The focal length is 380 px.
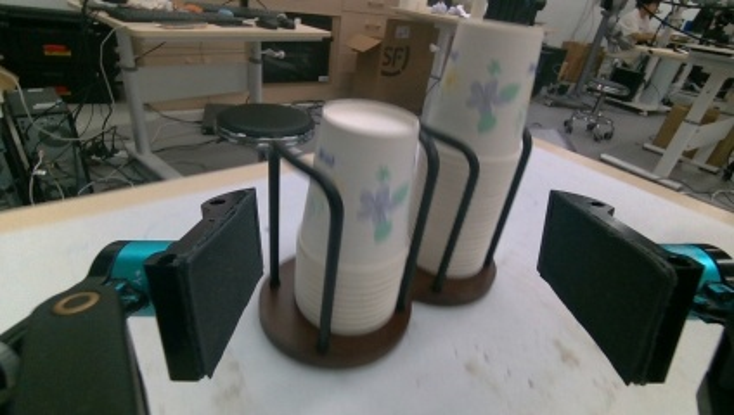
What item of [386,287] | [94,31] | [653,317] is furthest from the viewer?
[94,31]

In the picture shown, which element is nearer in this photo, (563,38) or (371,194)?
(371,194)

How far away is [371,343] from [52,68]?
8.403ft

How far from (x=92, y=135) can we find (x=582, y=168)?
6.875 ft

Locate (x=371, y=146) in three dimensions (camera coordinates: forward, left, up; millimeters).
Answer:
(185, -2, 30)

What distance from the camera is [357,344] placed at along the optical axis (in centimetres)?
23.6

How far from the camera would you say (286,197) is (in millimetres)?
397

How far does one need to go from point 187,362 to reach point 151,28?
4.413ft

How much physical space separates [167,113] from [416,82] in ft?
5.517

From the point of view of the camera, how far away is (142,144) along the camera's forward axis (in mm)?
1603

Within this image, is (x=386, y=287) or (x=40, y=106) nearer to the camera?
(x=386, y=287)

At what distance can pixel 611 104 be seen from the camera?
4.245 metres

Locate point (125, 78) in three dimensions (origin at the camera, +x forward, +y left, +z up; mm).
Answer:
(1458, 946, 505)

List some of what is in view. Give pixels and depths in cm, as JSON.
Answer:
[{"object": "brown cardboard box", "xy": [407, 59], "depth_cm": 262.3}]

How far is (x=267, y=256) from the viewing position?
31.3 cm

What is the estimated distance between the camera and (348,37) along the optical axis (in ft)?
8.938

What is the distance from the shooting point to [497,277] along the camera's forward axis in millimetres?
328

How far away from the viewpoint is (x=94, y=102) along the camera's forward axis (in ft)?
7.006
